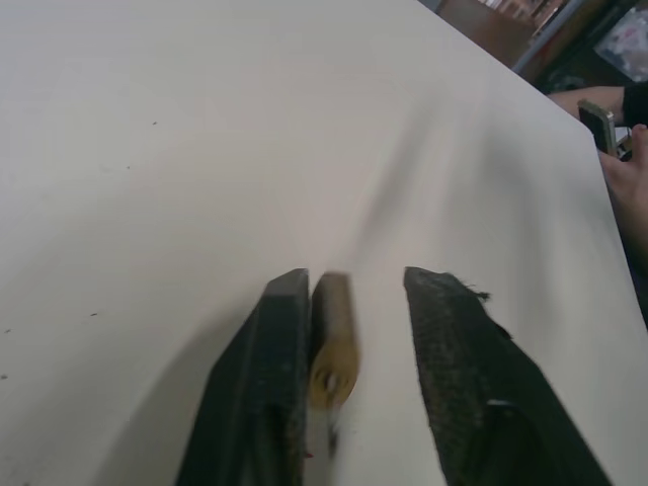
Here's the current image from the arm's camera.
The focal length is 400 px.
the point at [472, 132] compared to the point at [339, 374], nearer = The point at [339, 374]
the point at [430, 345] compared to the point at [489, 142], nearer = The point at [430, 345]
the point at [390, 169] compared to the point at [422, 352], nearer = The point at [422, 352]
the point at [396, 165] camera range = 21 centimetres
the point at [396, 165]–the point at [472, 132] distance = 11 centimetres
